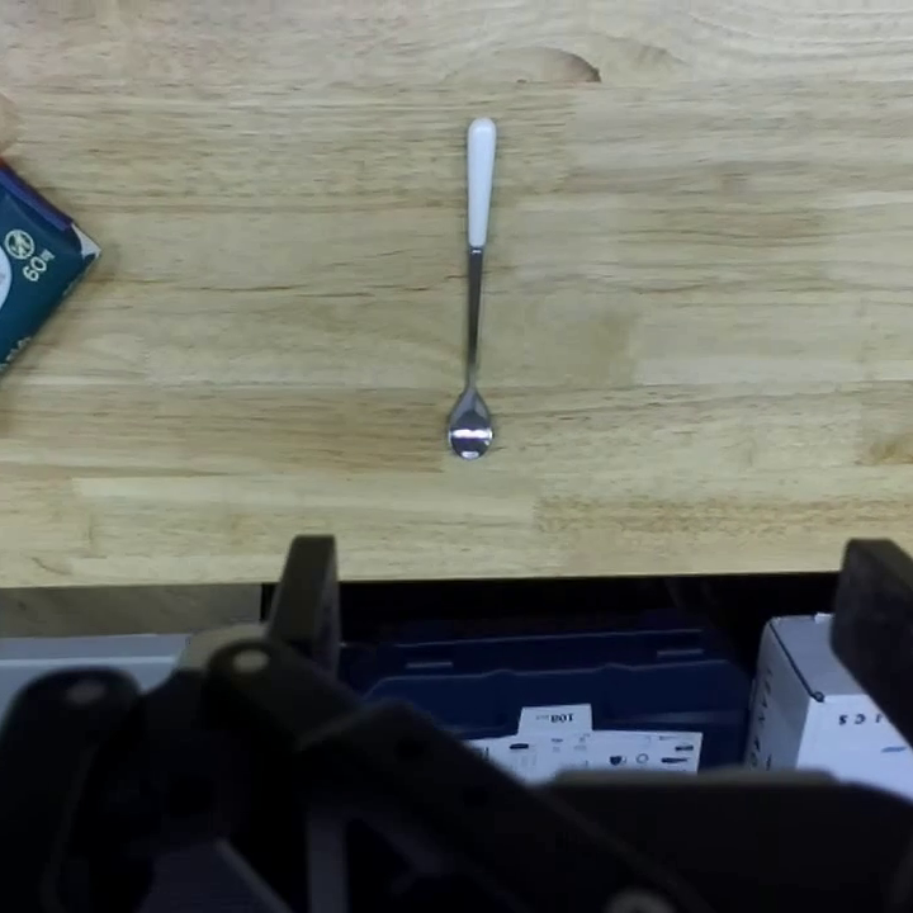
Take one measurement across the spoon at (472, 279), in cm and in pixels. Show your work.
True size ≈ 17.2 cm
Edges: (470, 458), (474, 121)
Apparent size = √((474 − 470)² + (458 − 121)²) = 337 px
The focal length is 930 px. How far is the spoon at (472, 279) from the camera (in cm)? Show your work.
Depth = focal length × true size ÷ apparent size = 930 × 17.2 ÷ 337 = 47.5 cm
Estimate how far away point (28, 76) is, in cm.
43.4
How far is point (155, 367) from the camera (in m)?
0.496
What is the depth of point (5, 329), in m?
0.458
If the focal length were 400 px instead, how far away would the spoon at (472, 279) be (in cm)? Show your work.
Depth = focal length × true size ÷ apparent size = 400 × 17.2 ÷ 337 = 20.4 cm
